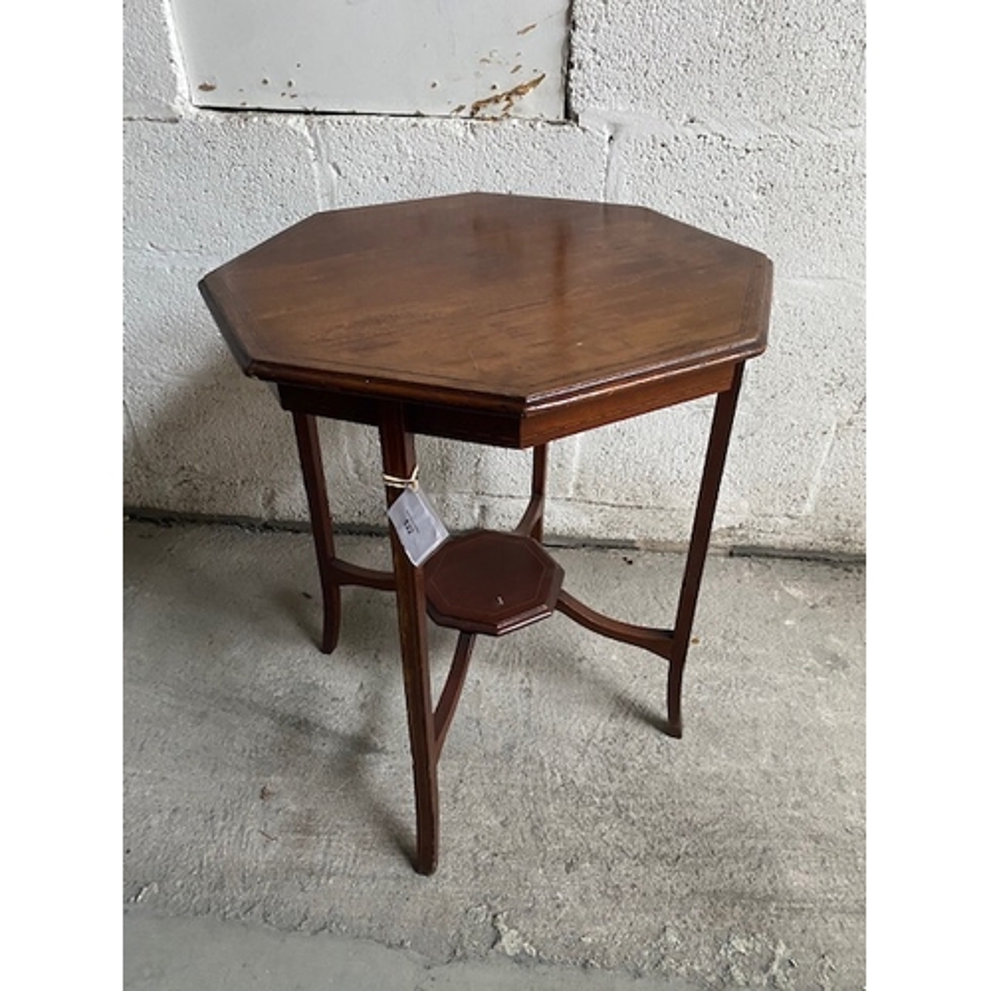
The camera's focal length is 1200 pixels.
**What's the camera depth reading for the wooden table leg @ [415, 647] (m)?**
About 1.44 m.

**What's the camera depth reading for the point at [805, 779] (m)?**
About 1.77 m.

**What's the camera depth reading for the auction tag (m)?**
About 1.30 m.

**What's the camera depth reading for the lower octagonal shelf (m)?**
About 1.83 m.

**What's the camera depth reading for the table apron (m)?**
About 1.24 m.

**What's the camera depth reading for the point at [526, 34] (m)?**
About 1.76 m.

**camera to the point at [575, 662] distance pls
Report lengths in m.**
About 1.99 m.

